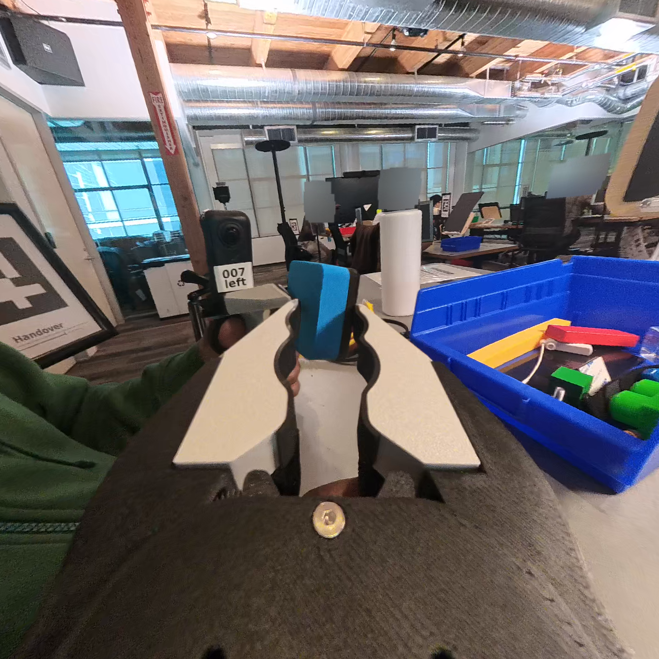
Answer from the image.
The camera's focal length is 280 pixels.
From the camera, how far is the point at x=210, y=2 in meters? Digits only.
3.03
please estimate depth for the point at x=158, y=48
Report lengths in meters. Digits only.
2.98
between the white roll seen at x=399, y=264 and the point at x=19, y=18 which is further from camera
point at x=19, y=18
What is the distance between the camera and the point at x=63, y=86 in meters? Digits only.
3.08
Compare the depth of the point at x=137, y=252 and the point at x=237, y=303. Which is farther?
point at x=137, y=252
